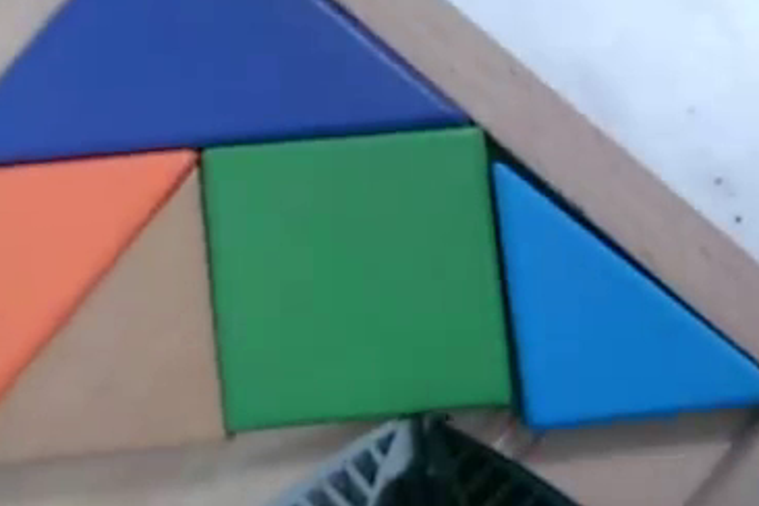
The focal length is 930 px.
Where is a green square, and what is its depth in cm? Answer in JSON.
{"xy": [351, 247], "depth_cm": 11.5}
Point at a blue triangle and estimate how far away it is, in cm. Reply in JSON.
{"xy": [610, 347], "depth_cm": 11.6}
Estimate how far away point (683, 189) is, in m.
0.129
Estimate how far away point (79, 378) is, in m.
0.114
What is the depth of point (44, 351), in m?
0.113
